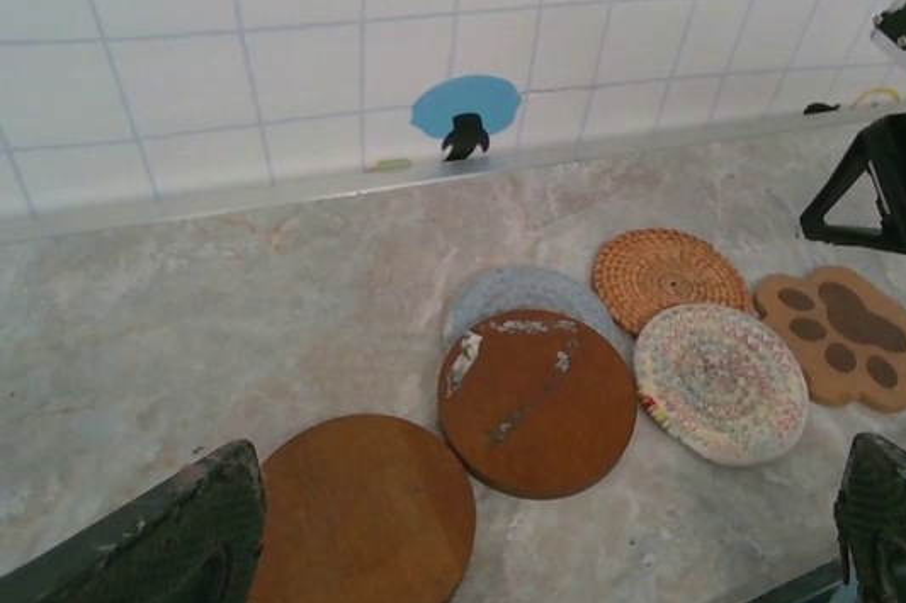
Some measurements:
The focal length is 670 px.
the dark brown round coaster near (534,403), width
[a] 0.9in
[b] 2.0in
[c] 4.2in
c

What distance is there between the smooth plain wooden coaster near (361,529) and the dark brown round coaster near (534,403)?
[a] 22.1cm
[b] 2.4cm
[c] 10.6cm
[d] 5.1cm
c

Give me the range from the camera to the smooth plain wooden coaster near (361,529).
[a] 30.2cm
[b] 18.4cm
a

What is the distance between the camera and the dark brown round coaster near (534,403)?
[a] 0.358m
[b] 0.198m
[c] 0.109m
a

